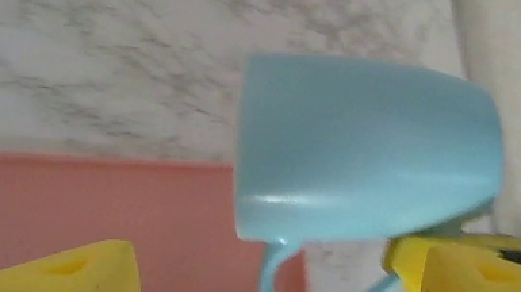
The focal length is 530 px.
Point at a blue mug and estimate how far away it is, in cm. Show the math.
Pixel: (357, 149)
Opposite edges: (235, 188), (489, 204)
Span in pixels = √((489 - 235)² + (204 - 188)²) = 255 px
Real span ≈ 10.1 cm
Distance from the camera = focal length × real span / span in pixels = 530 × 10.1 / 255 = 21.0 cm
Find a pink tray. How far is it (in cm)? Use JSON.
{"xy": [6, 210], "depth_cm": 27.0}
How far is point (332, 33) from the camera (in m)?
0.558
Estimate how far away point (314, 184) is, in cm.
19.4
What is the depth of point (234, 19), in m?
0.444
